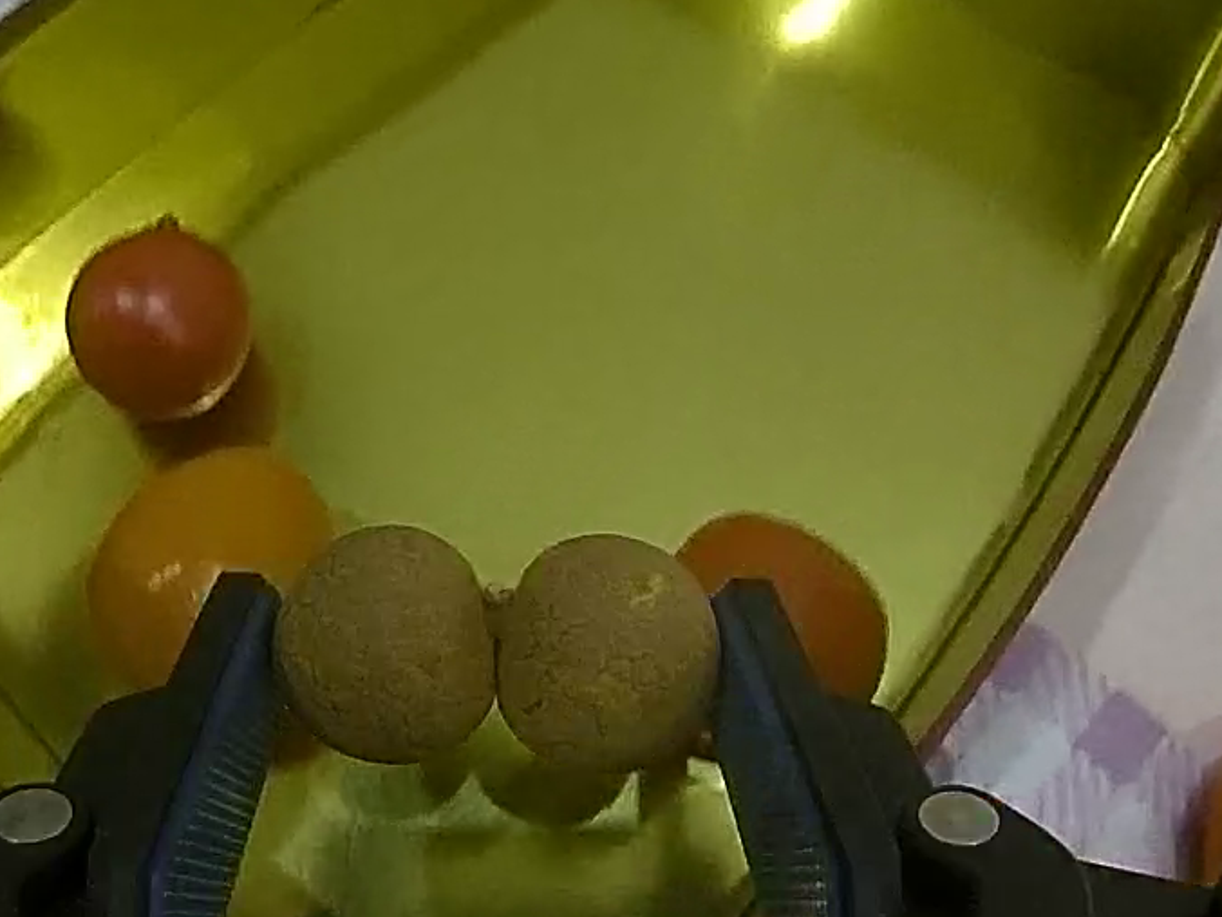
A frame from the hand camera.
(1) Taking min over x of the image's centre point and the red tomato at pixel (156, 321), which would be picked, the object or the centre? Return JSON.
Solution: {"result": "the object"}
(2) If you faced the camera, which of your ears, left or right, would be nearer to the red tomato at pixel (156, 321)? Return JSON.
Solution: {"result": "right"}
